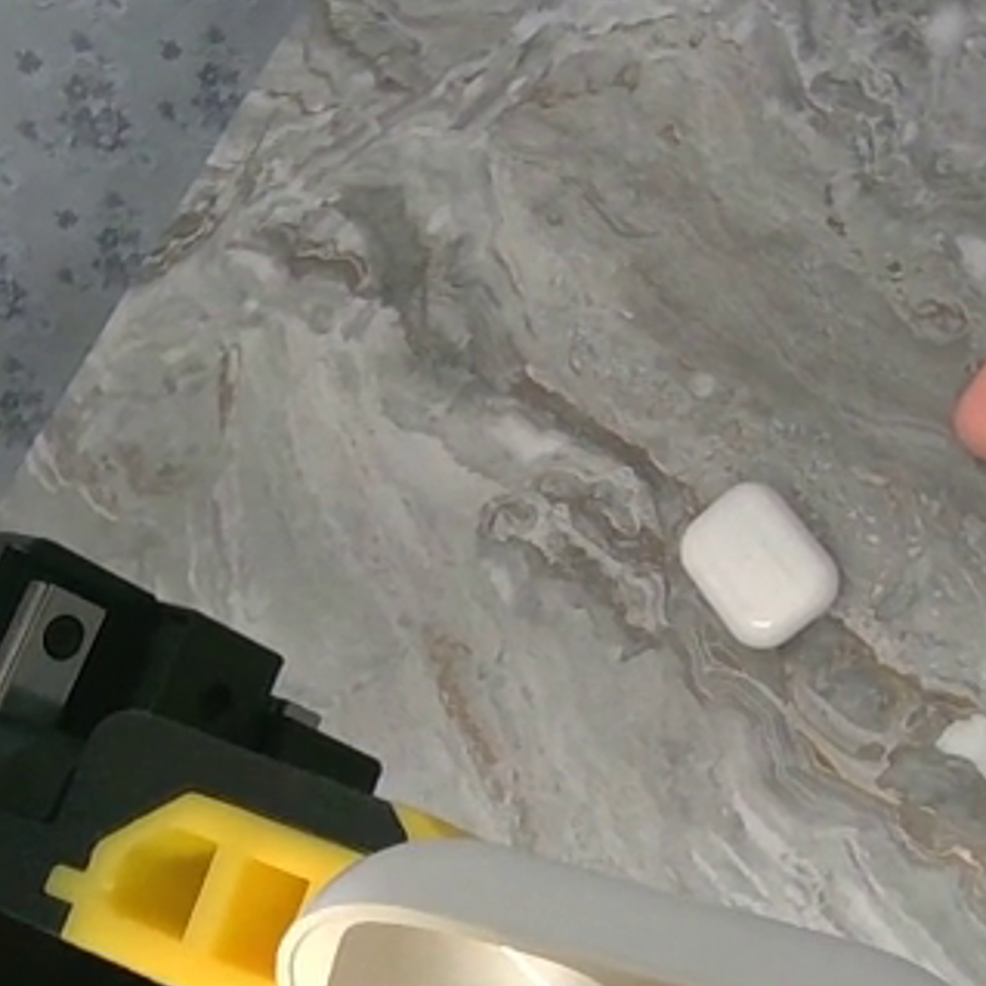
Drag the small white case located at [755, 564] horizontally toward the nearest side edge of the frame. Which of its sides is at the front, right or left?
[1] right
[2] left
[1]

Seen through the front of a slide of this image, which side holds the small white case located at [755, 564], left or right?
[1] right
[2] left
[1]

